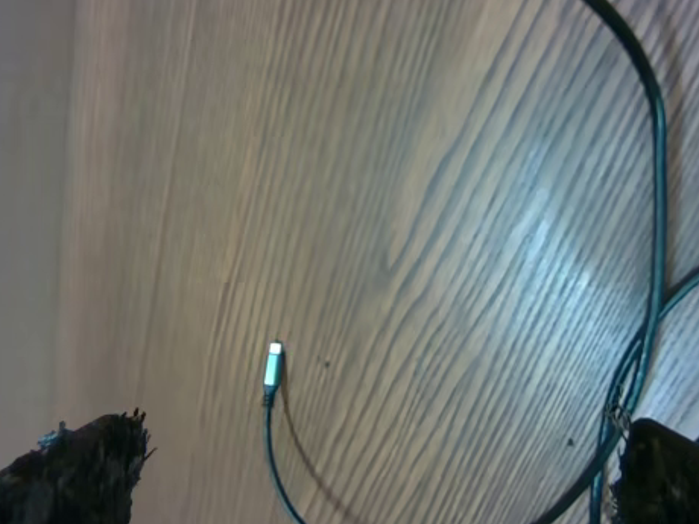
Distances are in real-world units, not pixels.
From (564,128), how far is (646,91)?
33 millimetres

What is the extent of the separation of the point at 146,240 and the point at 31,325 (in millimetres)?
229

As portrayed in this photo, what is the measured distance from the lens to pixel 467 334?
0.25 meters

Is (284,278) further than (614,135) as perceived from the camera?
Yes

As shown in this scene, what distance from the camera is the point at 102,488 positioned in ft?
0.28

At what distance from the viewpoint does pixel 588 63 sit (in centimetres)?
19.3

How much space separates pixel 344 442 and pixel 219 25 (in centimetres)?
28.1

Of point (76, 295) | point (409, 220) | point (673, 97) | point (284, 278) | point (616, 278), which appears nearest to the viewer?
point (673, 97)

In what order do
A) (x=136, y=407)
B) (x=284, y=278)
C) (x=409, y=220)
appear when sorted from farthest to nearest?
(x=136, y=407) > (x=284, y=278) > (x=409, y=220)

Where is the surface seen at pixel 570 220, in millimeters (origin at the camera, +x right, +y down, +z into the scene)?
(96, -18, 206)

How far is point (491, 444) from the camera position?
0.808 feet

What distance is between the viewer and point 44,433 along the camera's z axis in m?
0.62

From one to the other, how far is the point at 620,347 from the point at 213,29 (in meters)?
0.31

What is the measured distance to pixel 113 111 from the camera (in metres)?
0.42

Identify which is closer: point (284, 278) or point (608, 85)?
point (608, 85)

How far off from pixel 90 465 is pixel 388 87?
0.22m

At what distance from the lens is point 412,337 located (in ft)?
0.88

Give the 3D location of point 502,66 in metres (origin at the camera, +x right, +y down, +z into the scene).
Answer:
(0.068, -0.088, 0.215)

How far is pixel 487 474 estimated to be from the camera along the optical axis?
0.821 ft

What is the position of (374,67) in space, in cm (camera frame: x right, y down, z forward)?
(1.4, -10.2, 25.7)

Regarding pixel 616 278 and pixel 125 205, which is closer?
pixel 616 278

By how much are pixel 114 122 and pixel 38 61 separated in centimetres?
9.1

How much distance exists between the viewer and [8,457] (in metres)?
0.60
